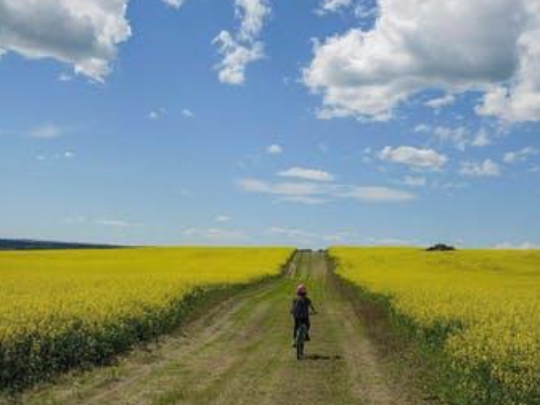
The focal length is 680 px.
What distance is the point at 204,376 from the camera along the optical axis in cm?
1588

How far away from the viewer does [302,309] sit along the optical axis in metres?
19.8

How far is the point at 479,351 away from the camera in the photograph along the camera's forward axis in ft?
46.3

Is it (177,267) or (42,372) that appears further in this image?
(177,267)

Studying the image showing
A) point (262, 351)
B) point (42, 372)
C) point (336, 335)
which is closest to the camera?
point (42, 372)

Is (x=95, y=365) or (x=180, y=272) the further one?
(x=180, y=272)

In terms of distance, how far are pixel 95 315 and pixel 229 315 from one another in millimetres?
10318

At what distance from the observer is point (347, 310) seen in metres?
32.6

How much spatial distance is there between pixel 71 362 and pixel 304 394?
6638mm

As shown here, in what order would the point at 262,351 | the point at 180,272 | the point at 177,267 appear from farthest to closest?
the point at 177,267 > the point at 180,272 > the point at 262,351

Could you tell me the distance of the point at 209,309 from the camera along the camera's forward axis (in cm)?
3217

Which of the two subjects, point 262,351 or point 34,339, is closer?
point 34,339

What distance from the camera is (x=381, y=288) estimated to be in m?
35.1

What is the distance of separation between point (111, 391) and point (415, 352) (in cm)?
878

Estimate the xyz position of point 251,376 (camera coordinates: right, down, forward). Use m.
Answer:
(-0.42, 4.01, 15.92)

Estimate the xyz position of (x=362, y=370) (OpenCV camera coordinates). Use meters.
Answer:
(2.29, 4.15, 17.03)

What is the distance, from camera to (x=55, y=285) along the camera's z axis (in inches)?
1308

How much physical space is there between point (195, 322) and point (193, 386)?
43.0ft

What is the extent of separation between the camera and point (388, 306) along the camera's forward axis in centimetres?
2866

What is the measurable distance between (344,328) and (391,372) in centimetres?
914

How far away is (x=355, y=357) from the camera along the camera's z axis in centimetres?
1915

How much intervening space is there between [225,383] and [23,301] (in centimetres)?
982

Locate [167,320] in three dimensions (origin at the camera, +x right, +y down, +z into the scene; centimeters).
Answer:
(-370, 430, 2521)
